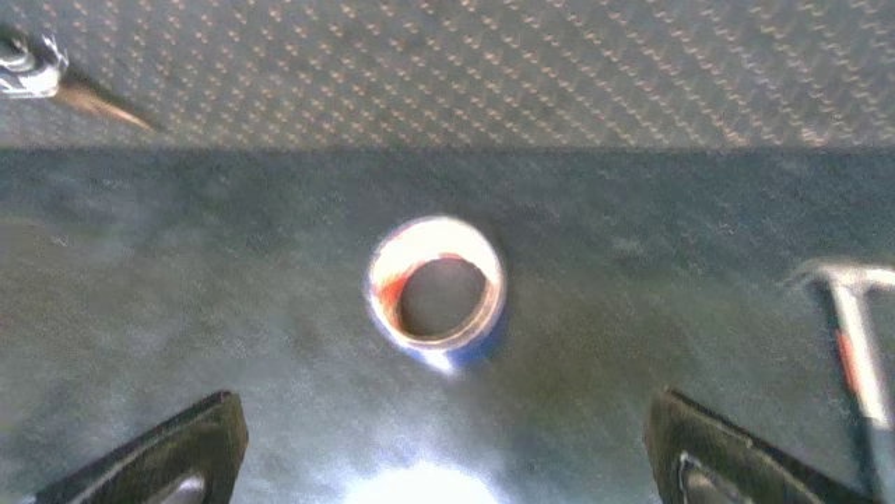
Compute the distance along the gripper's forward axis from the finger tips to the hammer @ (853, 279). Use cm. 17.5cm
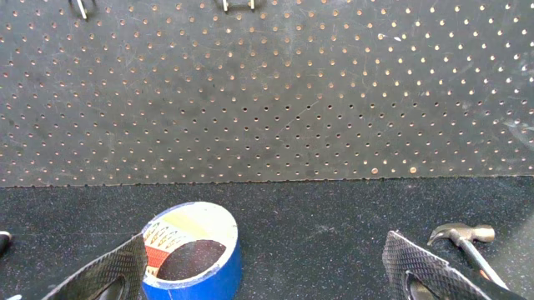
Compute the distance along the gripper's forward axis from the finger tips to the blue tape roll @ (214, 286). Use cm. 5.9cm
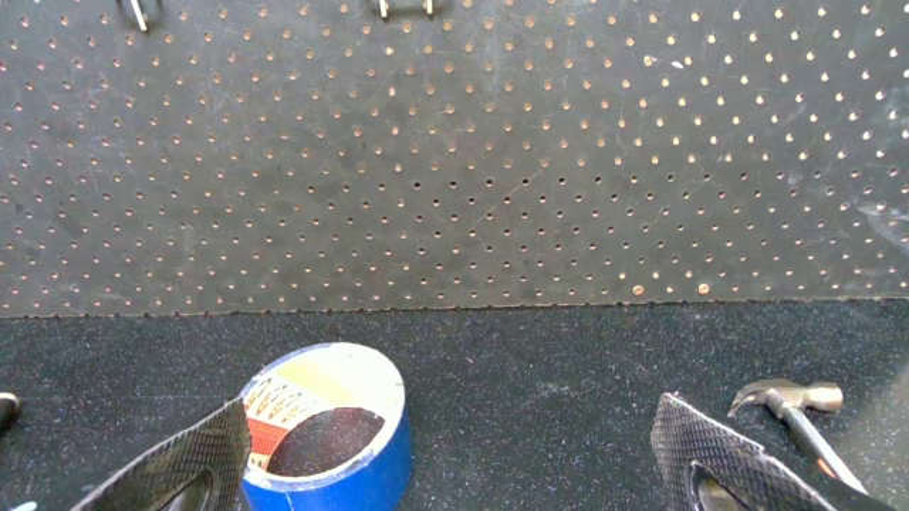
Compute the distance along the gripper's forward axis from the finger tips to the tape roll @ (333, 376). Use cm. 13.8cm
